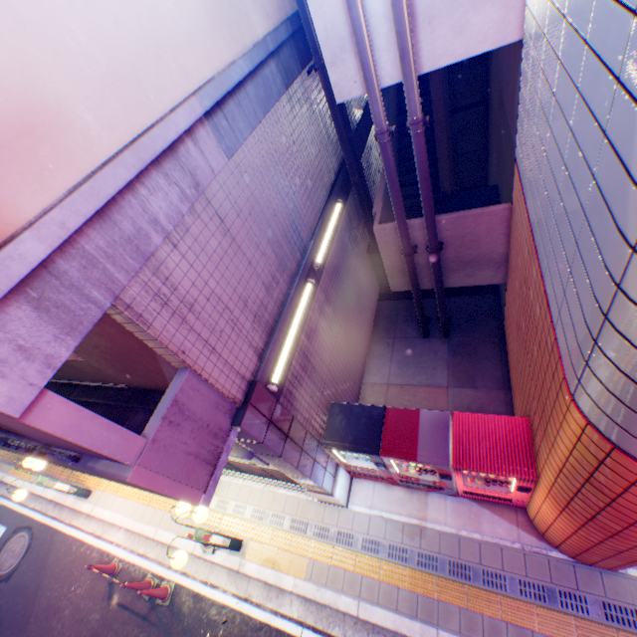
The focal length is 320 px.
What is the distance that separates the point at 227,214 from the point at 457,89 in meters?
10.4

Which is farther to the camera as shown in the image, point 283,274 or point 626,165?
point 283,274

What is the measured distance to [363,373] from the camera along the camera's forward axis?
9.04m

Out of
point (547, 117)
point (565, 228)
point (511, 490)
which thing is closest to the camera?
point (565, 228)

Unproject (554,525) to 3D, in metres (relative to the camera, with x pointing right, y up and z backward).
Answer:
(3.51, -3.06, -4.73)

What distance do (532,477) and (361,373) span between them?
4.79m

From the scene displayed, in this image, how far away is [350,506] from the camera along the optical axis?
276 inches

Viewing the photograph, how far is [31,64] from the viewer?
2312mm

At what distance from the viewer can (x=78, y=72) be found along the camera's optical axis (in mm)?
2592

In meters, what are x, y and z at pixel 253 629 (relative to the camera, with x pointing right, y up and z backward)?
(-1.32, -6.28, -6.43)

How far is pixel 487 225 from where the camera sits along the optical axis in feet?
21.0

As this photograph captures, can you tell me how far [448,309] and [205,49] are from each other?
815 cm

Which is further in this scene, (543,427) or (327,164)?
(327,164)

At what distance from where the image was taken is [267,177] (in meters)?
5.01

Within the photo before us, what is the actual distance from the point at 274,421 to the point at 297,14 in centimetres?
730

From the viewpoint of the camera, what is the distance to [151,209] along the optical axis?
3.13m

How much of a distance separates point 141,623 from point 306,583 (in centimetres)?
416

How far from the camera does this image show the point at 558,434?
3.33 metres

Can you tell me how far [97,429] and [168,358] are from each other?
0.98 m

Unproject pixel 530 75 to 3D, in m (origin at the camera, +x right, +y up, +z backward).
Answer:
(2.54, 2.91, -3.80)

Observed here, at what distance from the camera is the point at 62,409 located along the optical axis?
2.46 m

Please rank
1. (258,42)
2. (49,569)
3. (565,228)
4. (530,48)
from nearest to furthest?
(565,228) → (530,48) → (258,42) → (49,569)

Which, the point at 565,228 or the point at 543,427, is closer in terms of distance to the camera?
the point at 565,228
